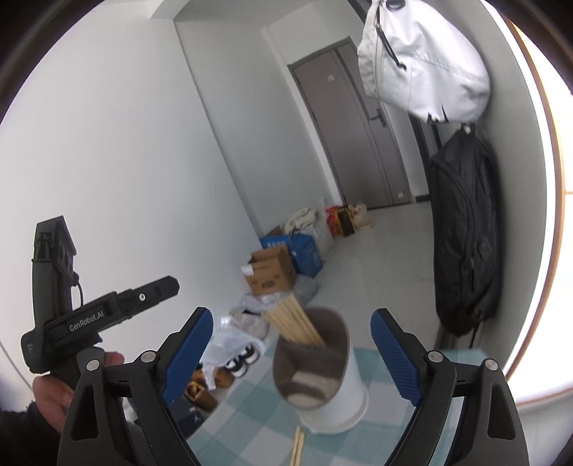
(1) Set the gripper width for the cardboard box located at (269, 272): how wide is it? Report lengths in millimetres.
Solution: It's about 294 mm across.
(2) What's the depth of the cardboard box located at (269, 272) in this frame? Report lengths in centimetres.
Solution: Depth: 126.2 cm.
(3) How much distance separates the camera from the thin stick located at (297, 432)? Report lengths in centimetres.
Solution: Close to 26.2 cm.
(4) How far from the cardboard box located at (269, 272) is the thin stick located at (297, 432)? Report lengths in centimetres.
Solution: approx 102.2 cm
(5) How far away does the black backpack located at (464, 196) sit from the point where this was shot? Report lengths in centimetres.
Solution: The depth is 29.2 cm.
